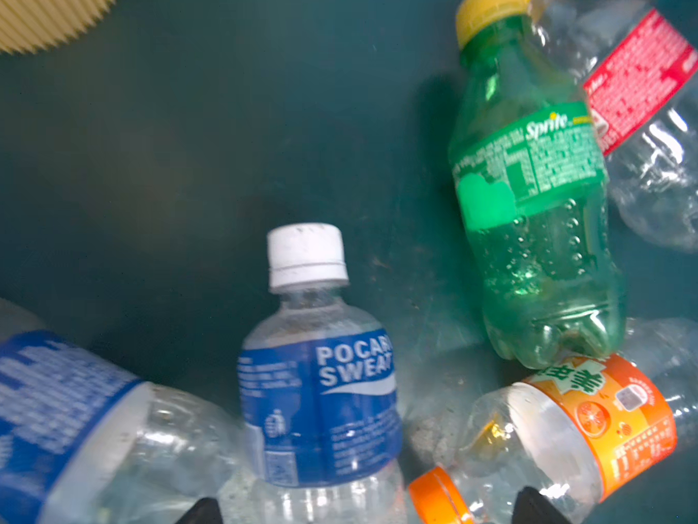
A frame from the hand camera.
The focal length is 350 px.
the blurred blue-label bottle at (22, 426) horizontal side vs hand = left
jaw alignment to the Pocari Sweat bottle at (318, 399) = 1.3 cm left, 1.0 cm up
the blurred blue-label bottle at (22, 426) up/down from approach axis (gripper frame) = 1.1 cm up
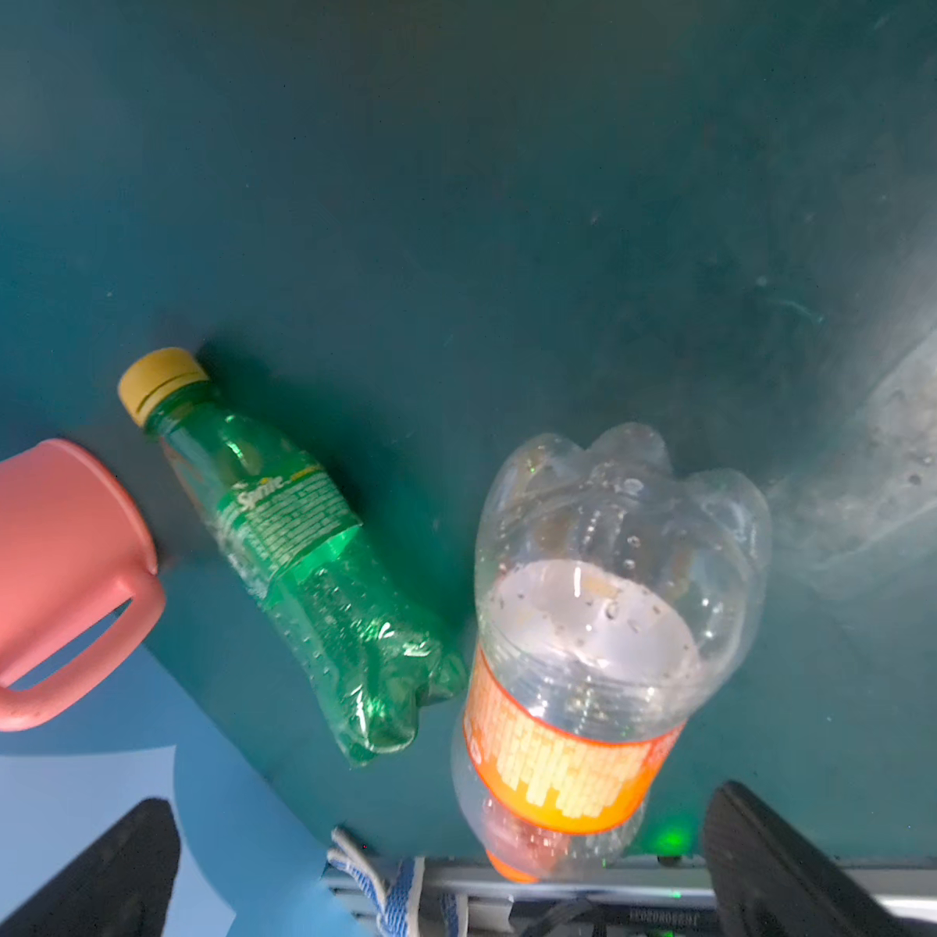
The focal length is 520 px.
the green yellow-capped plastic bottle at (300, 559) horizontal side vs hand = left
